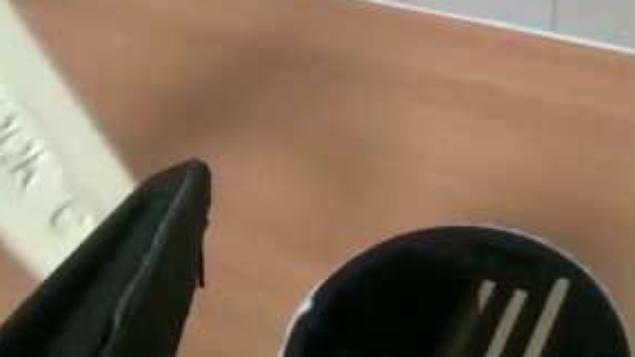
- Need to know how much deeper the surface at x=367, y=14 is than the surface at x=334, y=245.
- It's 20.5 centimeters deeper.
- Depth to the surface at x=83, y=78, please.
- 91.2 centimeters, roughly.
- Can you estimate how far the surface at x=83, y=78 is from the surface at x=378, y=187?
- My estimate is 42.0 centimeters.
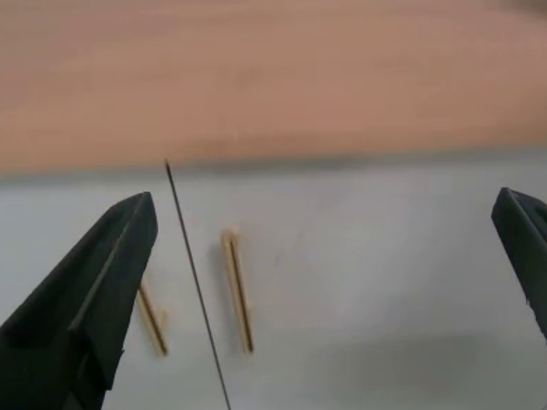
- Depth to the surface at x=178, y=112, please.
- 33.9 centimeters, roughly.
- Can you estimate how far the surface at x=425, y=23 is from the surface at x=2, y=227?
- My estimate is 44.4 centimeters.
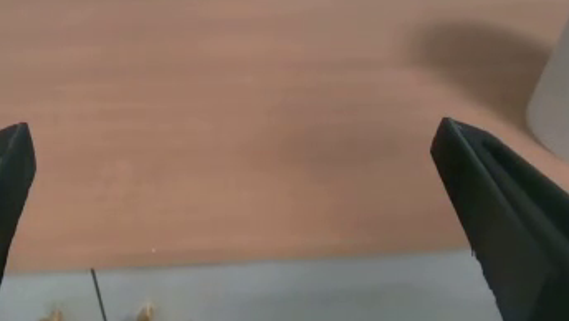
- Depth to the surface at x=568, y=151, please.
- 51.2 centimeters, roughly.
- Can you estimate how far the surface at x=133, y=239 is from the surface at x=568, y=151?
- My estimate is 38.1 centimeters.
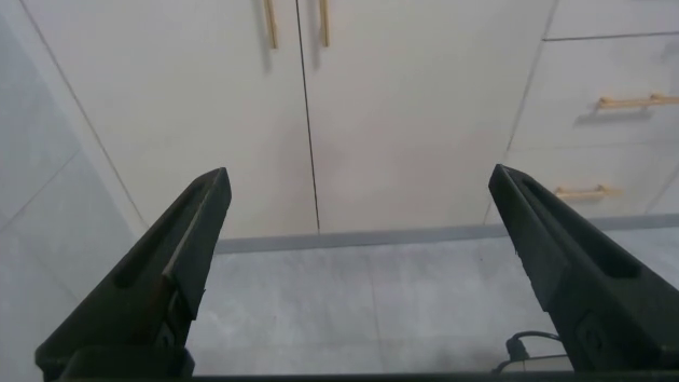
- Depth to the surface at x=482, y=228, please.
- 100.2 centimeters, roughly.
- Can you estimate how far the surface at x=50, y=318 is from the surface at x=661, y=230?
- My estimate is 146.4 centimeters.
